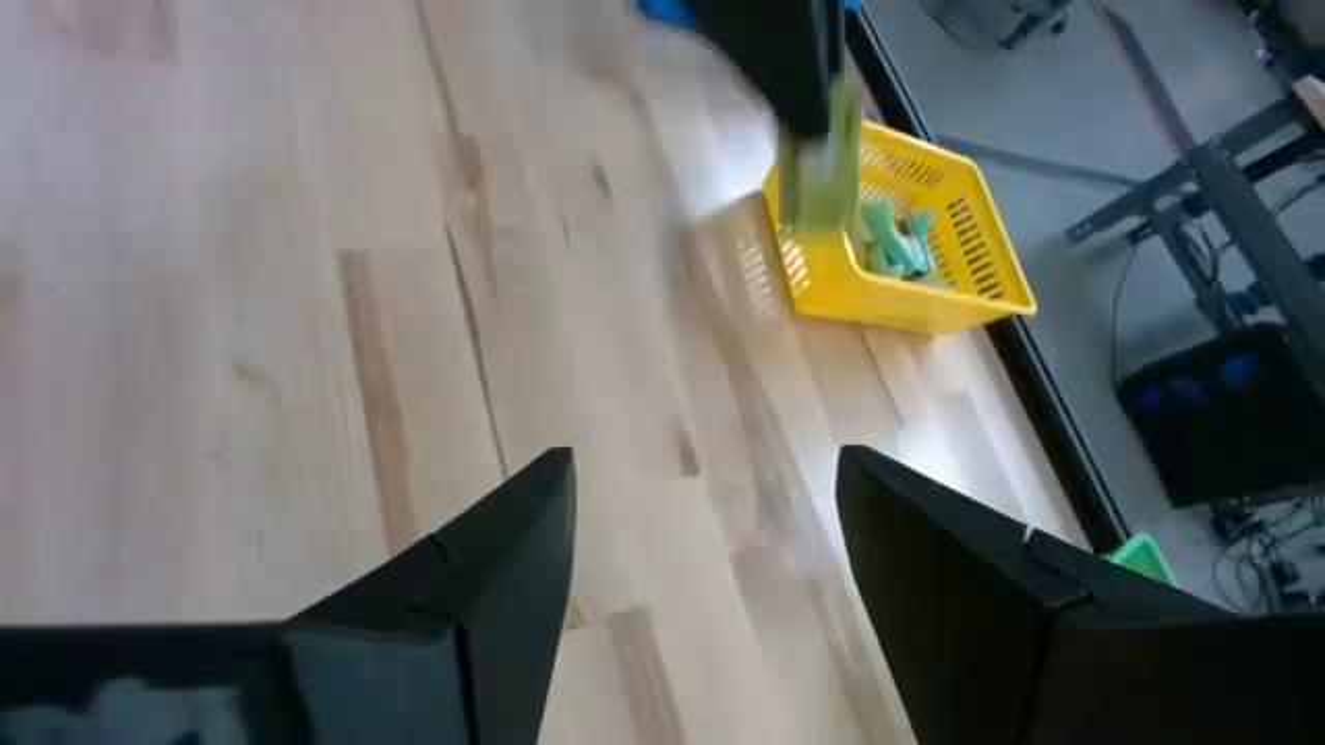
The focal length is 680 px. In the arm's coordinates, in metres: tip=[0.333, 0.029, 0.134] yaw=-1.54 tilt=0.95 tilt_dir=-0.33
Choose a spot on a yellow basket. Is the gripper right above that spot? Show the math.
Yellow basket: pixel (926, 179)
Spot straight below the gripper: (493, 618)
Gap right in the picture ≈ 0.237 m
Gap up in the picture ≈ 0.280 m
Picture right, in the arm's axes = (cos(yaw), sin(yaw)) = (cos(-1.54), sin(-1.54)) = (0.031, -1.000)
Picture up, in the arm's axes = (-sin(yaw), cos(yaw)) = (1.000, 0.031)
Move = gap right · picture right + gap up · picture up = 0.237 · (0.031, -1.000) + 0.280 · (1.000, 0.031) = (0.287, -0.228) m
Target = tip + move = (0.333, 0.029) + (0.287, -0.228) = (0.620, -0.199) m
Distance to move = √(0.287² + (-0.228)²) = 0.367 m
Lined up (within 0.02 m)? 0.367 ≥ 0.02, so no
